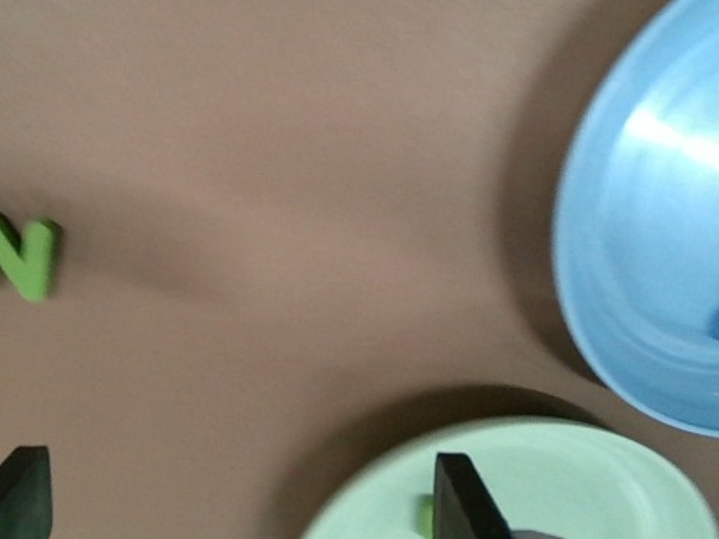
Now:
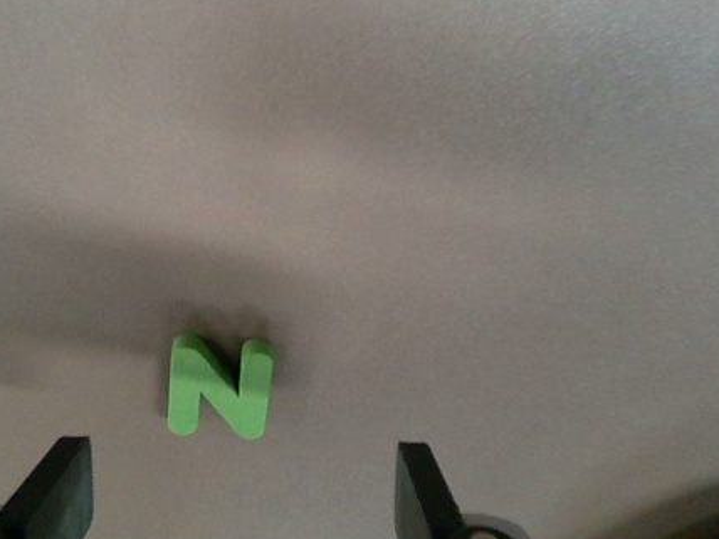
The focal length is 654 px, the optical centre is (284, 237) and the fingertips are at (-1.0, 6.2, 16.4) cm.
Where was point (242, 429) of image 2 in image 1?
[25, 291]
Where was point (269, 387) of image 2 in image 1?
[49, 257]
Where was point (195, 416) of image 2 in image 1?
out of view
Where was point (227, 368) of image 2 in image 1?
[19, 242]
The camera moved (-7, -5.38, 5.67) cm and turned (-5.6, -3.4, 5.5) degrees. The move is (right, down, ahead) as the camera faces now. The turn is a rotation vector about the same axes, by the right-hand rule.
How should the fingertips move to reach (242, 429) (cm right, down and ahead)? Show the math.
Match in image 1: (25, 291)
Lens distortion: small
Corrected for the turn = (25, 291) rotated by (5.6, 3.4, -5.5) degrees = (73, 249)
Shift in y = 249 − 429 = -180 px
Pixels from centre = 249 − 237 = 12 px
Depth = (focal length × move down − pixels from centre × move ahead) / shift = (654 × (-5.38) − 12 × 5.67) / (-180) = (-3518.52 − 68.04) / (-180) = -3586.56 / (-180) = 19.9 cm
Right of the camera = (x − centre x) × depth / focal length = (242 − 284) × 19.9 / 654 = -1.3 cm
Down from the camera = (y − centre y) × depth / focal length = (429 − 237) × 19.9 / 654 = 5.8 cm
From the fingertips = (right, down, depth) − fingertips = (-1.3, 5.8, 19.9) − (-1.0, 6.2, 16.4) = (-0.3, -0.4, 3.5) cm
If I closed now, would that point be between the fingertips? no
